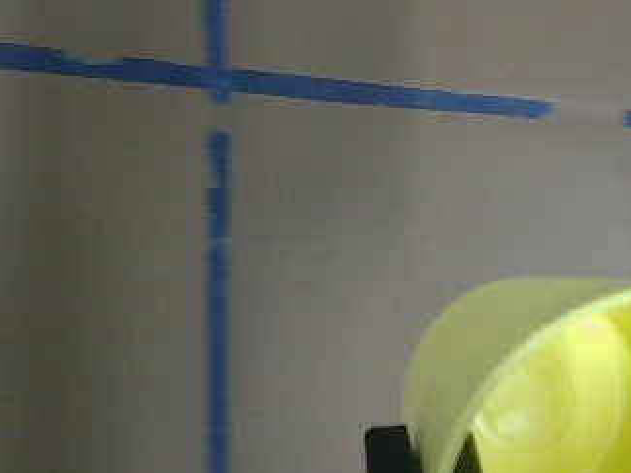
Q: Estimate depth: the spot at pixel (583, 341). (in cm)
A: About 21.1 cm
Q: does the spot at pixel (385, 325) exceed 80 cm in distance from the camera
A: Nope
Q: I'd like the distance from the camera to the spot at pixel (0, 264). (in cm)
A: About 35.1 cm
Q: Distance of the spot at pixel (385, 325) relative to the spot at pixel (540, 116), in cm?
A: About 13.8 cm
